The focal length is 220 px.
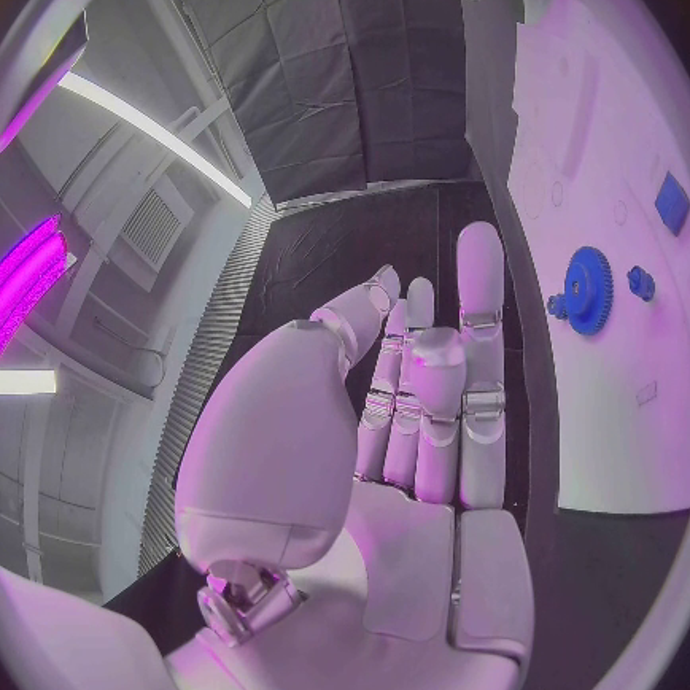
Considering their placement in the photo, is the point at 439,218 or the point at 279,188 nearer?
the point at 439,218

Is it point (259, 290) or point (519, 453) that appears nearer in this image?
point (519, 453)

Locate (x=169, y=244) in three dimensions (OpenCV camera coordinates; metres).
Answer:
(-1.397, -0.666, 1.315)

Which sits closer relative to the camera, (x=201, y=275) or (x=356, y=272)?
(x=356, y=272)

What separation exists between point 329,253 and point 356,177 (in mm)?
384

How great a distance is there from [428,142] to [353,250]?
0.571 meters

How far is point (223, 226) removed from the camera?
1.608 m

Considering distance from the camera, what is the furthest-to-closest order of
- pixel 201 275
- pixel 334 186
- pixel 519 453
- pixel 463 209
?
1. pixel 201 275
2. pixel 334 186
3. pixel 463 209
4. pixel 519 453

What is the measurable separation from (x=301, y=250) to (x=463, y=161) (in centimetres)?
93.4

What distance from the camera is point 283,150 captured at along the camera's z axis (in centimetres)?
95.6

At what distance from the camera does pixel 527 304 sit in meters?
0.222

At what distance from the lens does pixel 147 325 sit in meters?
1.255

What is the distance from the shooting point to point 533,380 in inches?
8.29

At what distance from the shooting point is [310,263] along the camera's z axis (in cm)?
107.4

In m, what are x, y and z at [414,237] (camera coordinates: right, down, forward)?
(0.307, -0.384, 0.891)

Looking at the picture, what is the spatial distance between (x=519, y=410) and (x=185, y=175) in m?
2.650

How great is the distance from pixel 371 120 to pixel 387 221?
0.406 meters

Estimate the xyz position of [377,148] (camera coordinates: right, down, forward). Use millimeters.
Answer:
(164, -782, 904)

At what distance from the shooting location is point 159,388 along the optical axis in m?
1.258

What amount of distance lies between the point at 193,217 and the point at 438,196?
6.384 feet

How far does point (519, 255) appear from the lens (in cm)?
23.9

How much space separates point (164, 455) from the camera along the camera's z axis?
3.385ft

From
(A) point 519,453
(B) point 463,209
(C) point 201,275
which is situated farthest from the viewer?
(C) point 201,275
